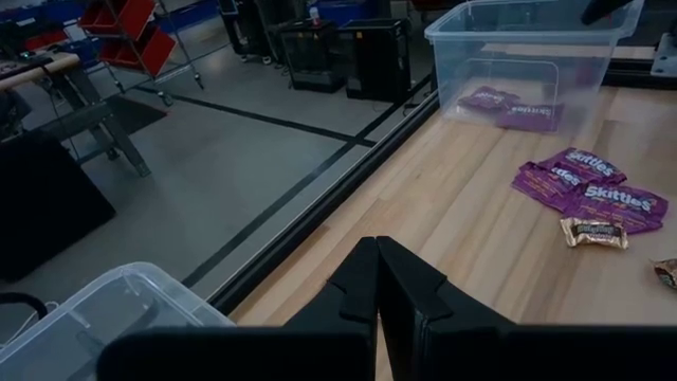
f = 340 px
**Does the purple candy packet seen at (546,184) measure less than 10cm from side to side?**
yes

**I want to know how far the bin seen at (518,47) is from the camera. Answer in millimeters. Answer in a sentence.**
The bin seen at (518,47) is at a depth of 445mm.

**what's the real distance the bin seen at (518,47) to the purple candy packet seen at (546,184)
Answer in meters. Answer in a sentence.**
A straight line from the bin seen at (518,47) to the purple candy packet seen at (546,184) would be 0.185m long.

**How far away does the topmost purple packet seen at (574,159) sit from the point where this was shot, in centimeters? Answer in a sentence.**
Relative to the camera, the topmost purple packet seen at (574,159) sits at a depth of 42.8cm.

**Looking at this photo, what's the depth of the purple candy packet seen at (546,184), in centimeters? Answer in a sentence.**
From the viewpoint of this photo, the purple candy packet seen at (546,184) is 41.1cm away.

